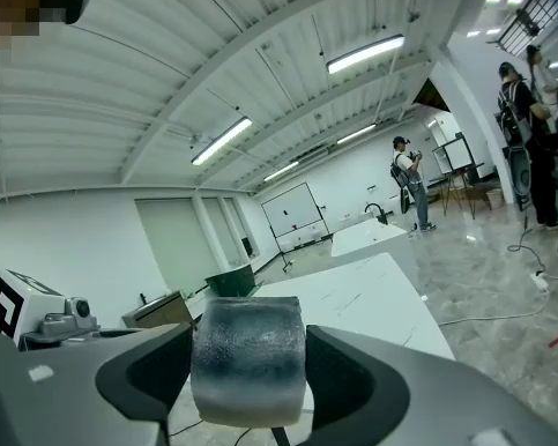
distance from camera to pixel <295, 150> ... 4.8 m.
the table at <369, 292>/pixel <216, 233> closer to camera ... The table at <369, 292>.
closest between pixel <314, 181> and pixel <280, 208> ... Pixel <280, 208>.
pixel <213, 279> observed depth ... 3.2 m.
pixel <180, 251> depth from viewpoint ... 3.2 m.
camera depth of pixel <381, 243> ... 1.6 m.
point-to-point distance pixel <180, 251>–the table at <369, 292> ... 3.6 m.
